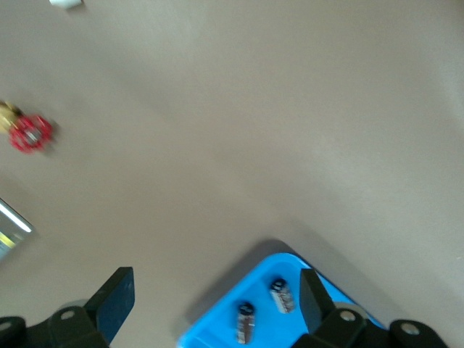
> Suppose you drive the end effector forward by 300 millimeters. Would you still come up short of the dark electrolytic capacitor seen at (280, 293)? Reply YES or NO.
NO
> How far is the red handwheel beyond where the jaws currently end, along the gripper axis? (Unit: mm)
Approximately 196 millimeters
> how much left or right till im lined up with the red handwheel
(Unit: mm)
Left 246 millimeters
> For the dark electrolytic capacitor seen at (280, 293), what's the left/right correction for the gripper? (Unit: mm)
Right 82 millimeters
